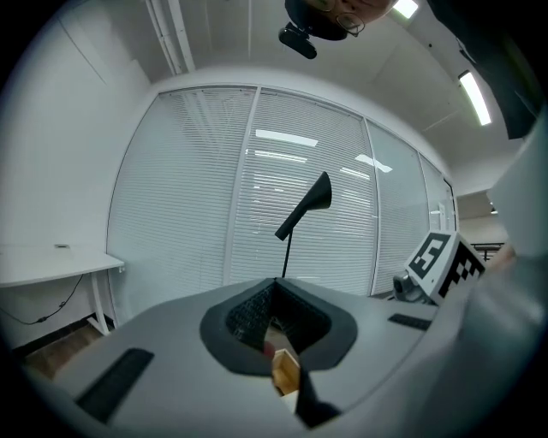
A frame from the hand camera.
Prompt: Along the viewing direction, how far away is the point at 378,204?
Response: Roughly 86.1 cm.

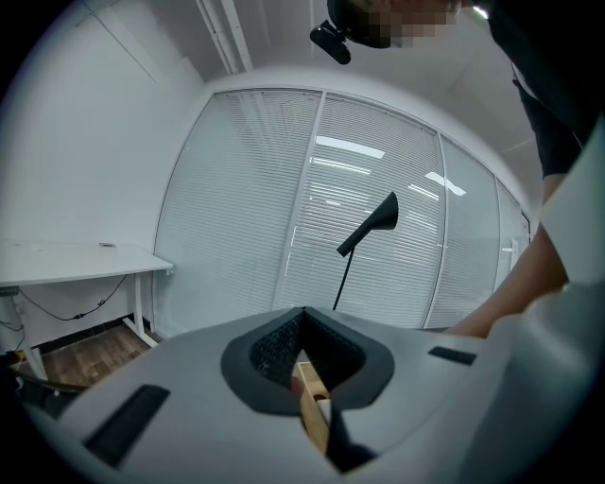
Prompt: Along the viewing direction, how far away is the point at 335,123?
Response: Roughly 82.9 cm.

